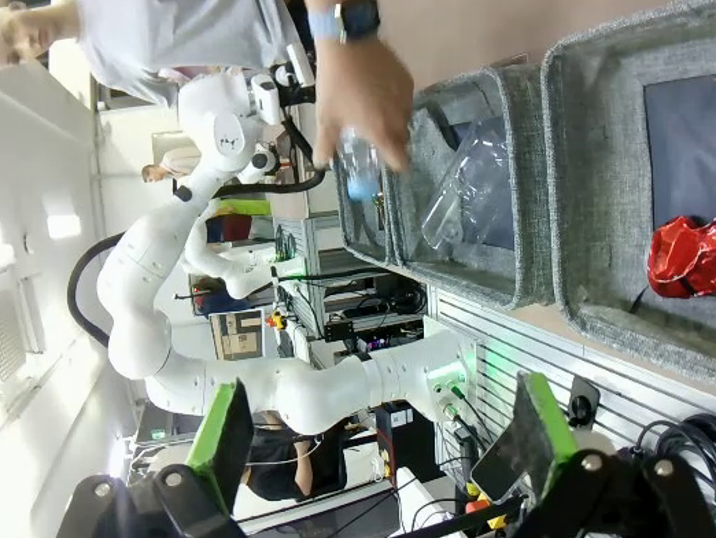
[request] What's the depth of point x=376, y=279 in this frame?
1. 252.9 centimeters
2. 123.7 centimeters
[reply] 1
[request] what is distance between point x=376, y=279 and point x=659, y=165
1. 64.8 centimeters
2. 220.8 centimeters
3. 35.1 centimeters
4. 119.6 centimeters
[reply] 2
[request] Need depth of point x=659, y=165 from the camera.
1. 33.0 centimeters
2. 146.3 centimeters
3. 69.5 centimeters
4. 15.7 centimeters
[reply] 1
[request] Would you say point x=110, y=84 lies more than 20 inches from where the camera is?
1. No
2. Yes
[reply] 2
